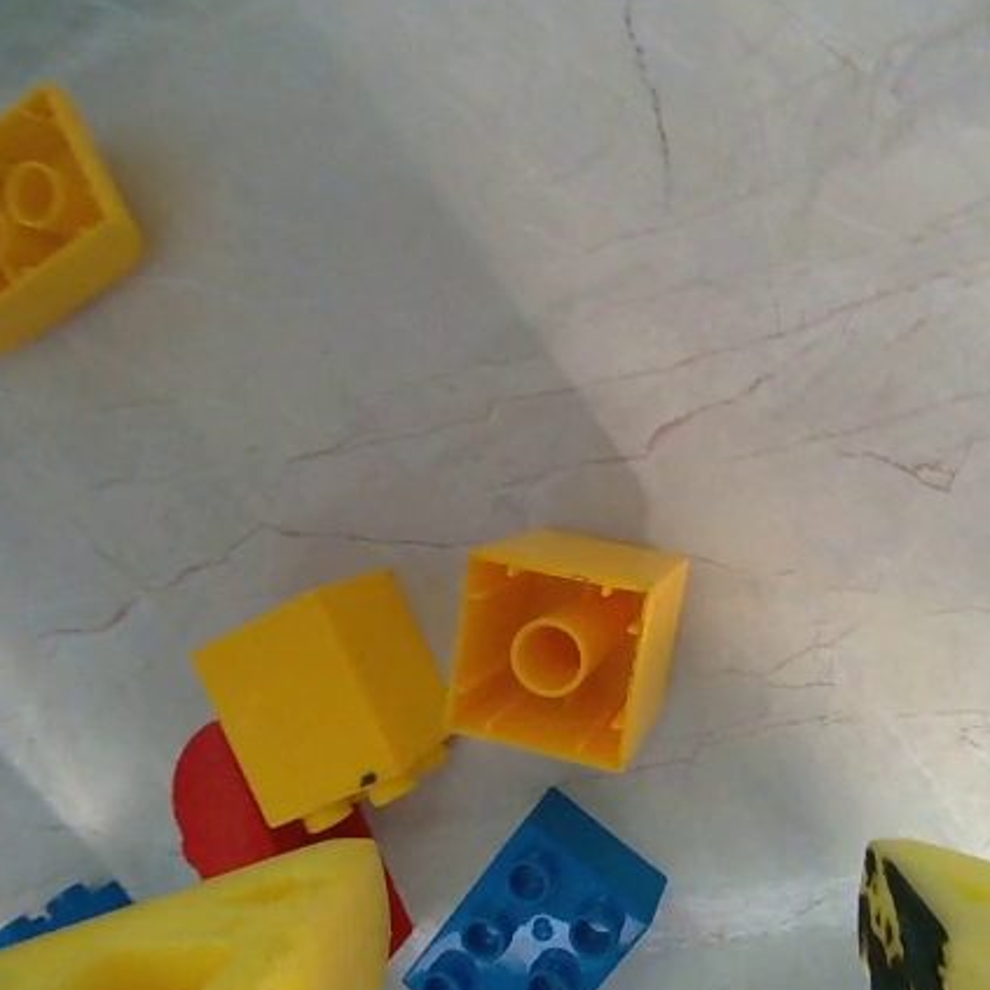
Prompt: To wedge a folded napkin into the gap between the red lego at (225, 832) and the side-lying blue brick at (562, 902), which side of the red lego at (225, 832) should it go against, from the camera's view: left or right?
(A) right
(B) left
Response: A

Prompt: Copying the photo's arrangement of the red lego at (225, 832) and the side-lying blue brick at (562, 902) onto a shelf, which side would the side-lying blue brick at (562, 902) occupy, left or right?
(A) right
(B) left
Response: A

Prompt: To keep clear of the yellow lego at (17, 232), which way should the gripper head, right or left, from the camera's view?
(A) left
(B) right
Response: B

